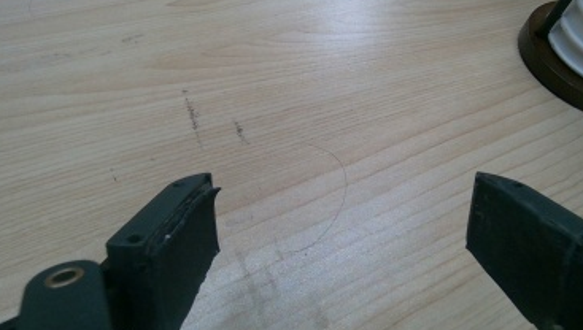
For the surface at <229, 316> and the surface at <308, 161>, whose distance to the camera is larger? surface at <308, 161>
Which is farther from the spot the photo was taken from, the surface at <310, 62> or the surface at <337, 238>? surface at <310, 62>
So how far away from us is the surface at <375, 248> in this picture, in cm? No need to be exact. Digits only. 15
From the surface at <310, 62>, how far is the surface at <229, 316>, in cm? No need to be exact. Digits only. 15
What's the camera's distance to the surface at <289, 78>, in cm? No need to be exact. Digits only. 20
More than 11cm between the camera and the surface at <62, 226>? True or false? true
